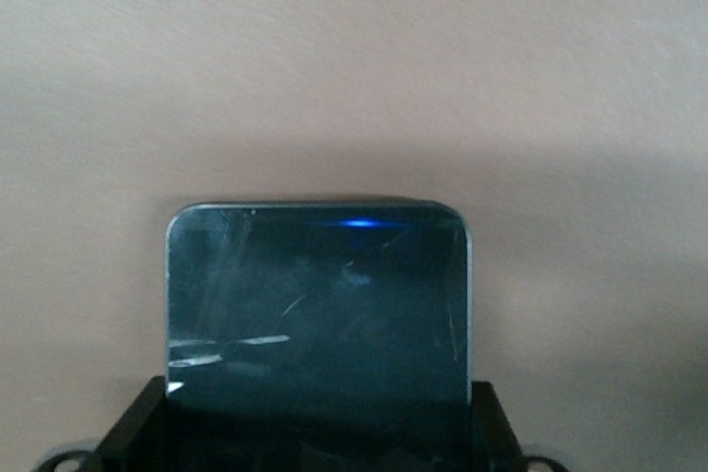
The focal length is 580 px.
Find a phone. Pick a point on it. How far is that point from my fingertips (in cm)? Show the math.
Where the fingertips would meet: pixel (326, 403), depth ≈ 16.4 cm
Phone: pixel (319, 316), depth ≈ 14.3 cm
Forward = object depth − fingertip depth = 14.3 − 16.4 = -2.1 cm
Right of the fingertips ≈ 0.0 cm
Down from the fingertips ≈ -2.9 cm
Distance = √(forward² + right² + down²) = √((-2.1)² + 0.0² + (-2.9)²) = 3.6 cm
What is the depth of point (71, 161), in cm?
15.1
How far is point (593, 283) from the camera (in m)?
0.163
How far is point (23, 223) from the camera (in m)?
0.153
